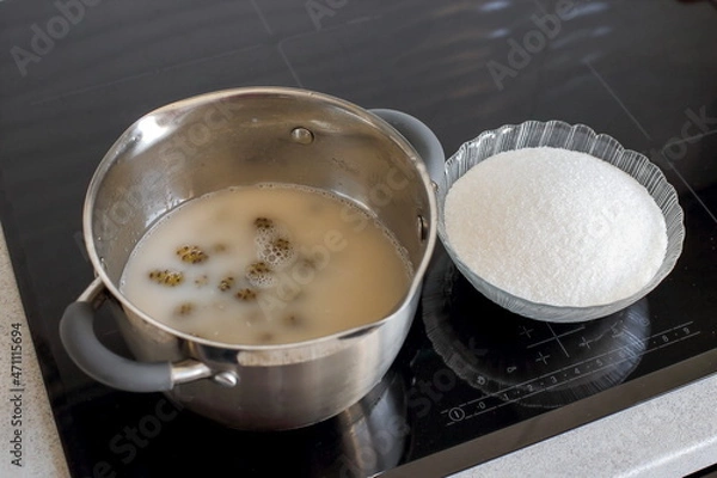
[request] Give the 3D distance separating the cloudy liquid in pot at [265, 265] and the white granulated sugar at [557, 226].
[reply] Around 7.5 inches.
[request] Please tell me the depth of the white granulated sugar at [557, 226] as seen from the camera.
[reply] Around 37.1 inches.
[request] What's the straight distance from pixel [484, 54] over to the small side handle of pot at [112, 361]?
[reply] Around 17.7 inches.
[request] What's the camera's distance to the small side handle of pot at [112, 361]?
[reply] Around 31.8 inches.
